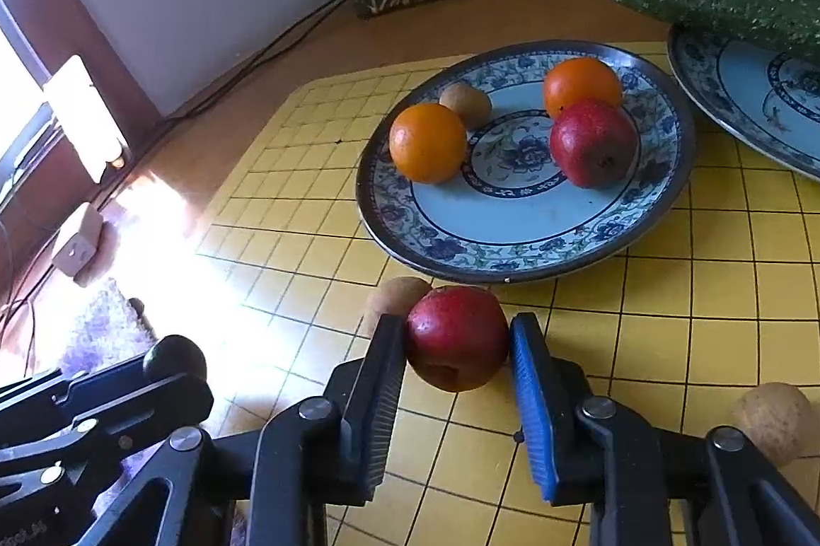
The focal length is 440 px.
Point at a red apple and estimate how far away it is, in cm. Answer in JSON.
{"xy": [457, 327], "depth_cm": 11.1}
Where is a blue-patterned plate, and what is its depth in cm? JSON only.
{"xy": [508, 219], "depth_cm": 16.8}
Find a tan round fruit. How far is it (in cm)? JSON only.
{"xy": [775, 417], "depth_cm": 7.7}
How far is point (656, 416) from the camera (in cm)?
10.8
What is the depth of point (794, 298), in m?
0.112
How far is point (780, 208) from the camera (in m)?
0.134
